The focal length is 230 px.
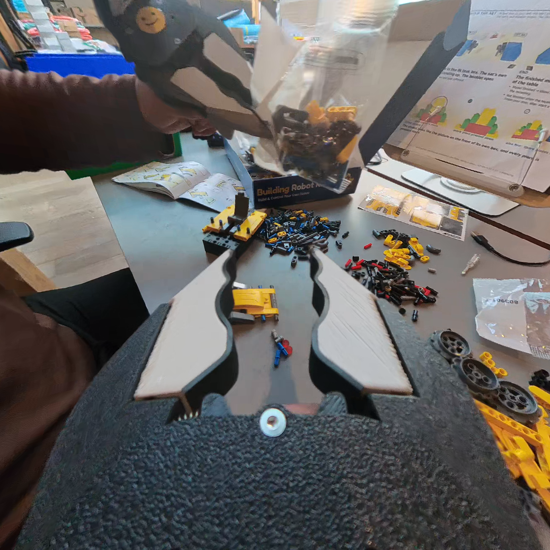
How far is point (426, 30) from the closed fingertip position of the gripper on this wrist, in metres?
0.565

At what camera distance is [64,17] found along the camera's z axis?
9.879 ft

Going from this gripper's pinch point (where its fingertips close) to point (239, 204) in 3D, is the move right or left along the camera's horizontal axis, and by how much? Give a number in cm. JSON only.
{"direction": "left", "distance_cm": 5.7}

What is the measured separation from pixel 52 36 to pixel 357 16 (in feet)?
15.277

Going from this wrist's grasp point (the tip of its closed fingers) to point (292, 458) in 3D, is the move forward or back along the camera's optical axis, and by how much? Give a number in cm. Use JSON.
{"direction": "back", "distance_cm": 10.7}

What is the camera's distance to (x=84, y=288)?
1.453ft

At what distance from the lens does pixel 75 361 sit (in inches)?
11.92

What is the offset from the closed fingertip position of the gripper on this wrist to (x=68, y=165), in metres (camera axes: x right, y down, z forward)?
(-0.288, -0.139, 0.170)

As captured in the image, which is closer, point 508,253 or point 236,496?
point 236,496

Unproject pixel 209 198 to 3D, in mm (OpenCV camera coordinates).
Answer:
(-132, -155, 467)

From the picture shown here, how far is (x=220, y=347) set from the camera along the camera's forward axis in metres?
0.074

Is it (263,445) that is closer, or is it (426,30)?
(263,445)

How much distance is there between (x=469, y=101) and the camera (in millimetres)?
421

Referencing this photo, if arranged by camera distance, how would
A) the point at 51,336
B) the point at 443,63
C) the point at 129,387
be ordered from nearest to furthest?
the point at 129,387 → the point at 51,336 → the point at 443,63

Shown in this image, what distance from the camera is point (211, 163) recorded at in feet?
1.990

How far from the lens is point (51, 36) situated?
277.8 centimetres

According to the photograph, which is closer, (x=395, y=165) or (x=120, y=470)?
(x=120, y=470)

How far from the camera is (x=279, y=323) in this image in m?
0.280

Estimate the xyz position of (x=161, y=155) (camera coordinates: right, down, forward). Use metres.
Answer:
(-0.165, -0.174, 0.335)

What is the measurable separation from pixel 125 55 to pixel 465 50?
1.861 feet

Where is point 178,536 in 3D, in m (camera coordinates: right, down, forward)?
(-0.016, 0.042, 0.037)

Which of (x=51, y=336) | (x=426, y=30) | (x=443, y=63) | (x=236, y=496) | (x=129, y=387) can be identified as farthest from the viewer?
(x=426, y=30)

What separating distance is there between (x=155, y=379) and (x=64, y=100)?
1.239 feet

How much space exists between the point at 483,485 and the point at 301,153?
8.47 inches

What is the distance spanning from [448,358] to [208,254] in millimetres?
334

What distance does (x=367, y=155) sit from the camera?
0.451 metres
